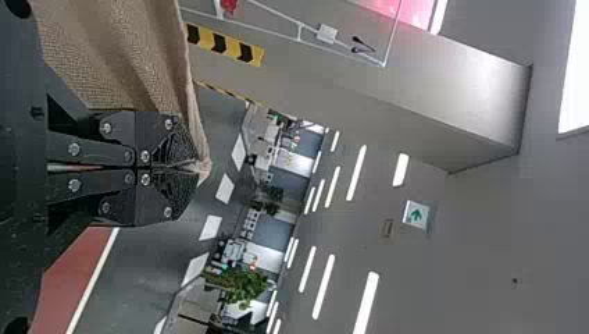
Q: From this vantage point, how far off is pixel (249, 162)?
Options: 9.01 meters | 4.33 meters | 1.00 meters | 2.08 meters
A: 9.01 meters
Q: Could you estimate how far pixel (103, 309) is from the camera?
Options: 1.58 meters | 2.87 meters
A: 2.87 meters
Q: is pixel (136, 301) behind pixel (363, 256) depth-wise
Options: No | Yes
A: No
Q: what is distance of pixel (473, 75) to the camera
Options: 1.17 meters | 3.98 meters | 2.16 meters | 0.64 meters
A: 2.16 meters
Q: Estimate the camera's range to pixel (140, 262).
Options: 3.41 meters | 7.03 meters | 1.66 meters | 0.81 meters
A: 3.41 meters
